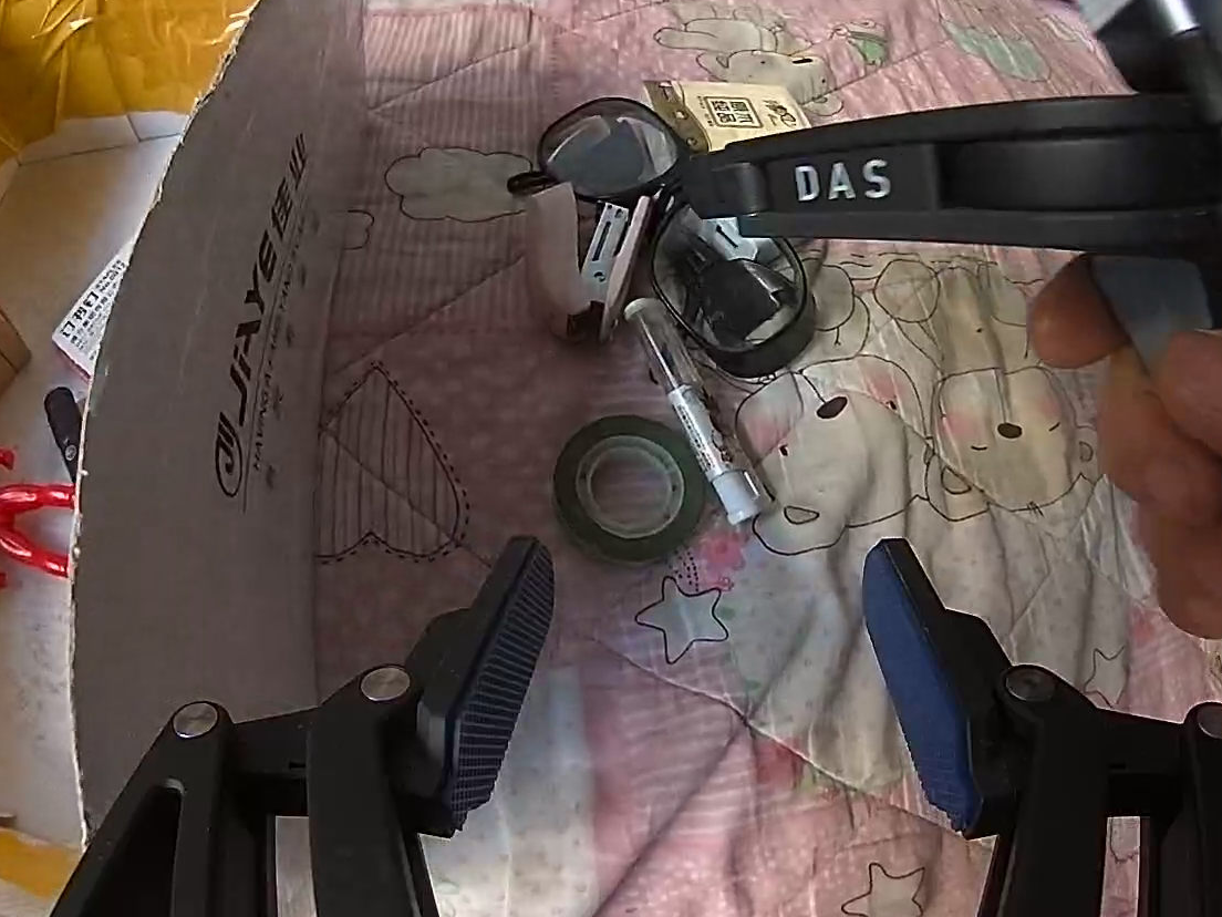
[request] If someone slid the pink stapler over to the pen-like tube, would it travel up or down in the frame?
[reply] down
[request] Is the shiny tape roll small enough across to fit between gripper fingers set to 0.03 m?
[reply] no
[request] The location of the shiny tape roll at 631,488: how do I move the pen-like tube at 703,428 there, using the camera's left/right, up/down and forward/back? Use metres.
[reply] 0.023 m left, then 0.019 m down, then 0.005 m back
